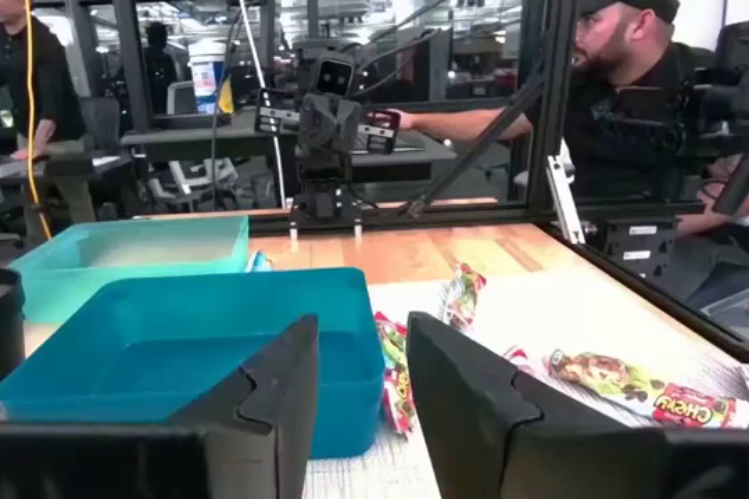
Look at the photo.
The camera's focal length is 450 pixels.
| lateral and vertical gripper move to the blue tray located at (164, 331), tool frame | 7.1 inches to the left and 7.1 inches down |
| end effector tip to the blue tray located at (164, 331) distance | 16.0 inches |
